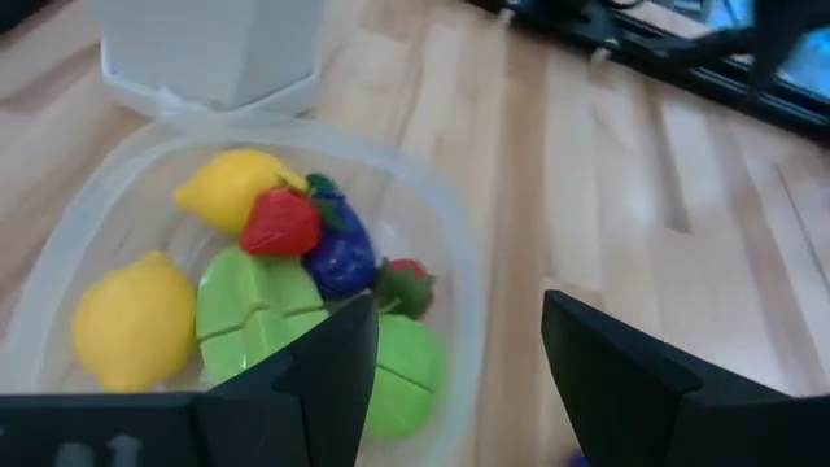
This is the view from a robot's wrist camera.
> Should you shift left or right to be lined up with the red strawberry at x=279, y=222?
left
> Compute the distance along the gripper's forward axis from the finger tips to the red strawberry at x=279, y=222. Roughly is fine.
7 centimeters
